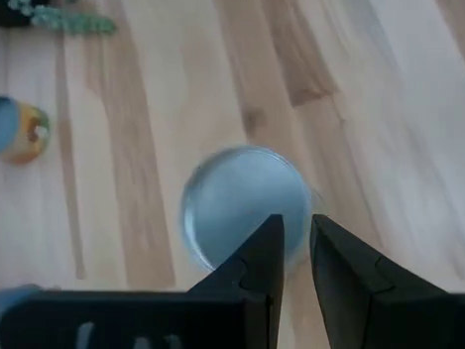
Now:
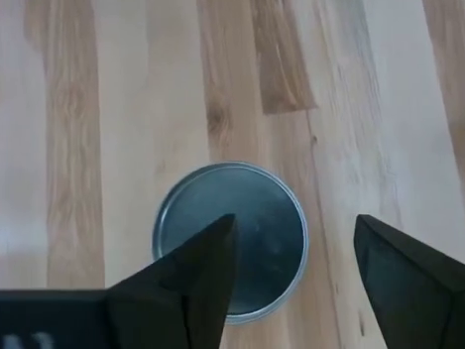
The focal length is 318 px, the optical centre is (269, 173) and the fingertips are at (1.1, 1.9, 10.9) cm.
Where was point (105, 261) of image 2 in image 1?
[173, 262]
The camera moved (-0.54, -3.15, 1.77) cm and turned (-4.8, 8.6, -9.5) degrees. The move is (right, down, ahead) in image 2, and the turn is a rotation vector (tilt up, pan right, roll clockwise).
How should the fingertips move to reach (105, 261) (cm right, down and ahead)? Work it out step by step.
In image 1: (173, 262)
Lens distortion: small
With the camera's turn undone = (173, 262) rotated by (4.8, -8.6, 9.5) degrees = (108, 217)
Parallax in y = 217 - 261 = -44 px
Pixels from centre = 217 - 173 = 44 px
Depth = (focal length · move down - pixels from centre · move ahead) / parallax = (318 · (-3.15) - 44 · 1.77) / (-44) = (-1001.7 - 77.88) / (-44) = -1079.58 / (-44) = 24.5 cm
Right of the camera ≈ -12.8 cm
Down from the camera ≈ 6.8 cm
Offset = (right, down, depth) - fingertips = (-12.8, 6.8, 24.5) - (1.1, 1.9, 10.9) = (-13.9, 4.9, 13.6) cm
Between the fingers? no
